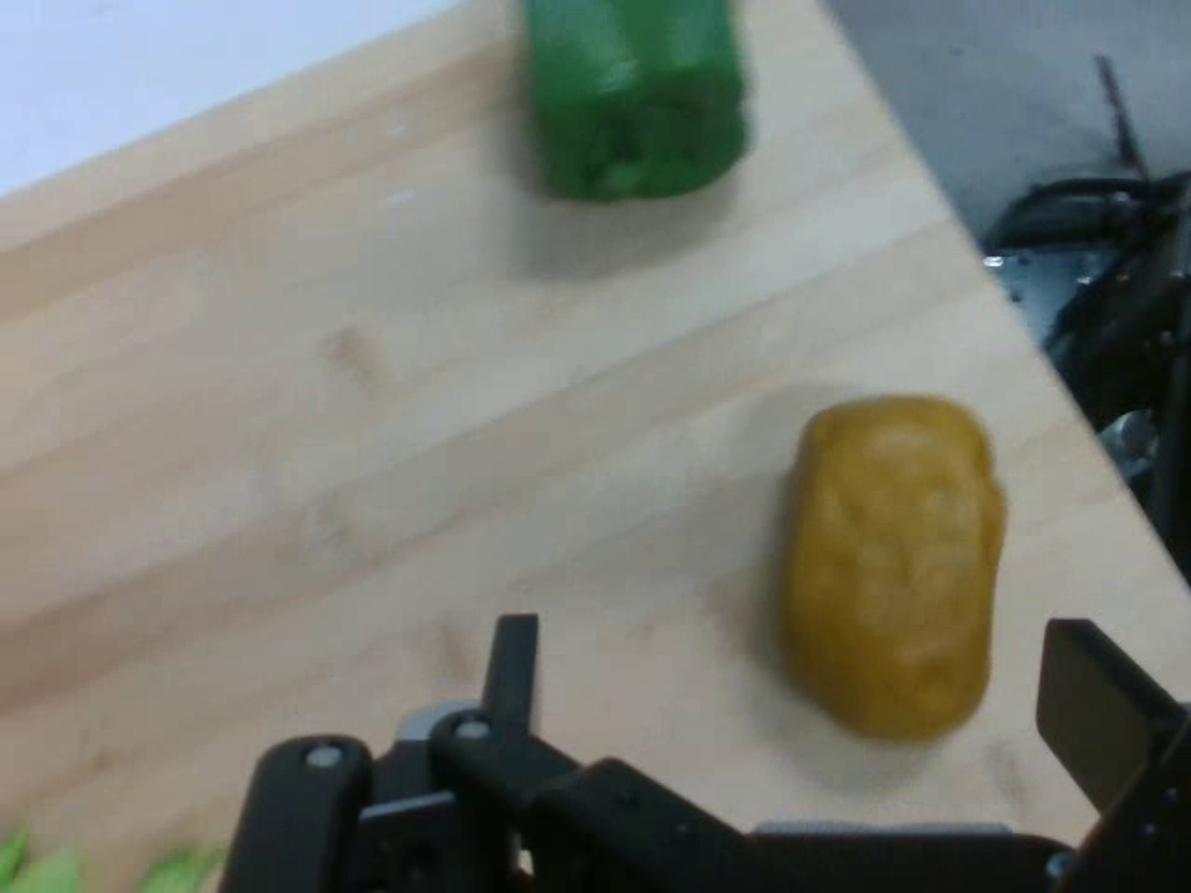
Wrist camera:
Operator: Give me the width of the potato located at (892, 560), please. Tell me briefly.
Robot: Something like 0.053 m.
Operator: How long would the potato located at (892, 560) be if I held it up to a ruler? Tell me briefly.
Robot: Maybe 0.090 m.
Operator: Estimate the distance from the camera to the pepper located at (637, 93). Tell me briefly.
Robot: Somewhere near 0.304 m.
